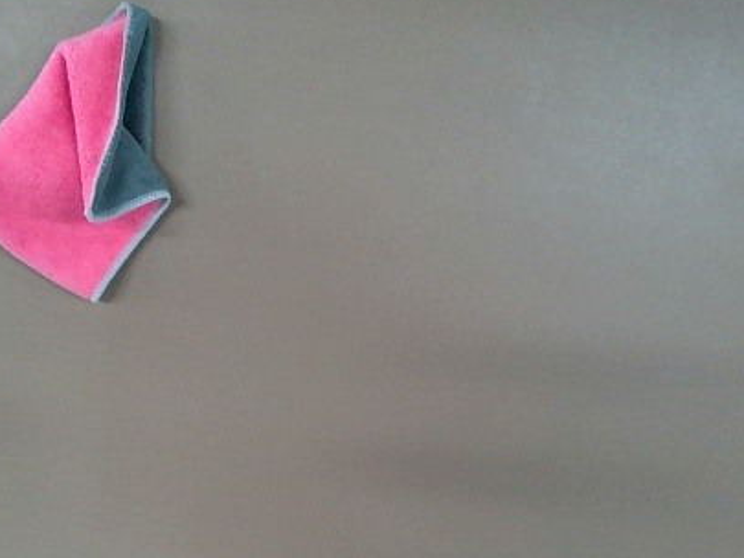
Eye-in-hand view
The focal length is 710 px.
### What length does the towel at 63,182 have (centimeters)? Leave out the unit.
17.8

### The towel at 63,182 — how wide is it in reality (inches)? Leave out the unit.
4.8

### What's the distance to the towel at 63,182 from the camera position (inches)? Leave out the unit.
20.2

